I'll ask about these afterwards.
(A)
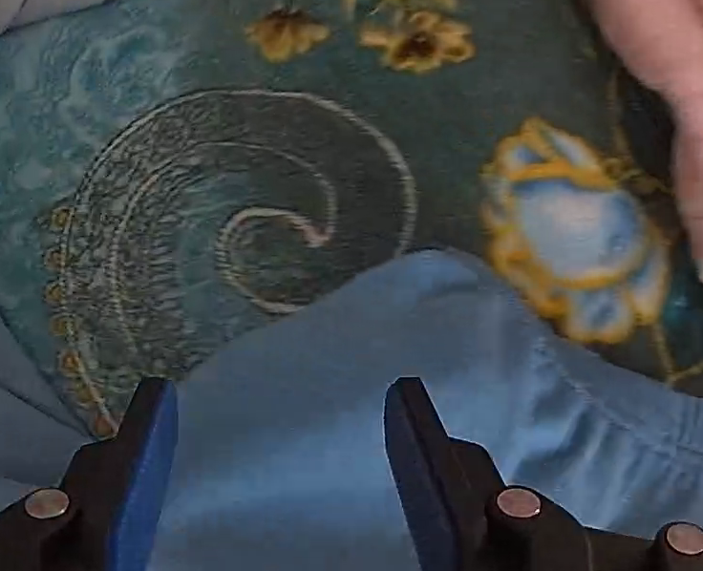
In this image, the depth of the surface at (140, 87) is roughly 22.2 centimetres.
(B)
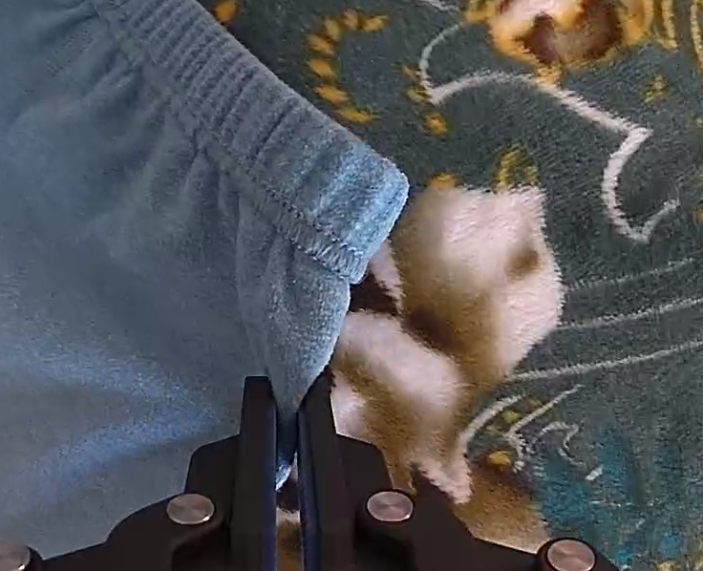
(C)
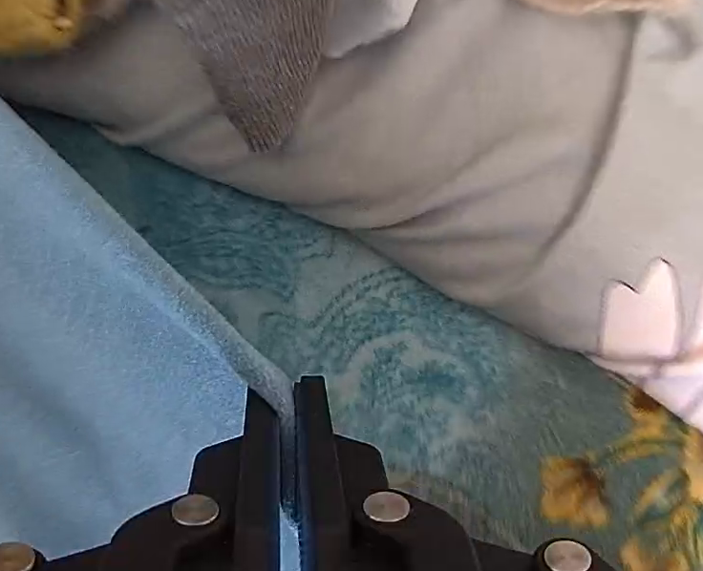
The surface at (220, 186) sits 21.4 centimetres from the camera.
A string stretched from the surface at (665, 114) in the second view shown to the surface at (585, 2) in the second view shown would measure 3.7 centimetres.
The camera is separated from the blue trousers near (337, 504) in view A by 16.9 centimetres.
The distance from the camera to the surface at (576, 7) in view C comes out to 18.7 centimetres.
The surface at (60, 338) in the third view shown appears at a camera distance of 17.1 centimetres.
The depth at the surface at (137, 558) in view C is 6.8 centimetres.
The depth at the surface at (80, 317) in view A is 20.9 centimetres.
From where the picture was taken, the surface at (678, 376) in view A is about 19.6 centimetres away.
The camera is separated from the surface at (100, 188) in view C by 21.3 centimetres.
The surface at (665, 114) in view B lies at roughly 13.5 centimetres from the camera.
